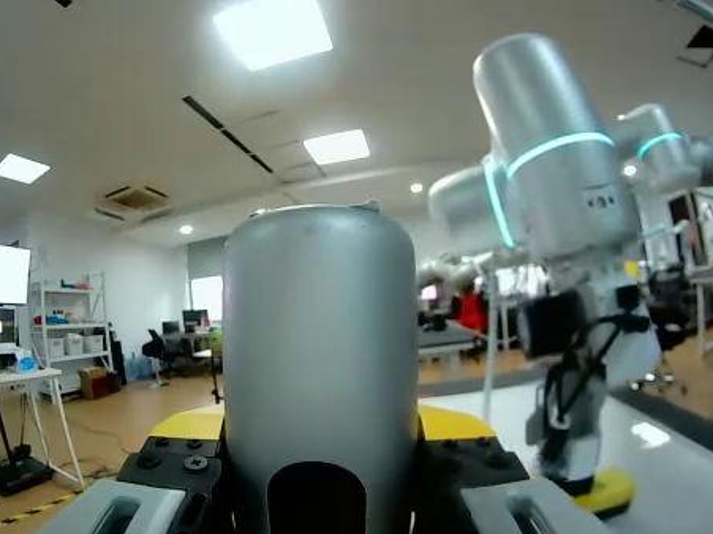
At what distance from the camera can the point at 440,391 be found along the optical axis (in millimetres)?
751

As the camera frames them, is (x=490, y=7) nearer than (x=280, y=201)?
Yes

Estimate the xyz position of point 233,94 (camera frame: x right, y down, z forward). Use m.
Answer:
(-0.918, -1.329, 2.188)

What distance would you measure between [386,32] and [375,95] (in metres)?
0.744

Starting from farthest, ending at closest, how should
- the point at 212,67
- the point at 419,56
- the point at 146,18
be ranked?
the point at 419,56 → the point at 212,67 → the point at 146,18

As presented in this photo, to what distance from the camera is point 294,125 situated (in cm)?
283.9

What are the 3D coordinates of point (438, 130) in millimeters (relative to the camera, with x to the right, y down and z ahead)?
(888, -1435, 3263)

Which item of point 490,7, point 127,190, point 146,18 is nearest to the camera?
point 146,18

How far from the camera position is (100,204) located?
134.71 inches

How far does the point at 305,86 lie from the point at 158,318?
15.603ft

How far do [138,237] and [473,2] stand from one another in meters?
5.586

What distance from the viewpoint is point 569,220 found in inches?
7.42

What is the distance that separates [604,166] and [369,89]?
2.665 metres

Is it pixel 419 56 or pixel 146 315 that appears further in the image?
pixel 146 315

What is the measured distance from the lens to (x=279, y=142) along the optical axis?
10.184 feet

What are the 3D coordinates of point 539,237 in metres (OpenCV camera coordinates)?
(0.131, -0.020, 0.213)

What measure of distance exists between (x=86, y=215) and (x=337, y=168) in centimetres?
368.0

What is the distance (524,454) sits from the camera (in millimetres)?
363

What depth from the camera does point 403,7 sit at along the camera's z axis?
158.1 cm

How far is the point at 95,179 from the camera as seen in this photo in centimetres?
278.7

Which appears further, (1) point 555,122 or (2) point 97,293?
(2) point 97,293

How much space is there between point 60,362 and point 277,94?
13.775 ft

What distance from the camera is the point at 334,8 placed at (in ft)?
5.087
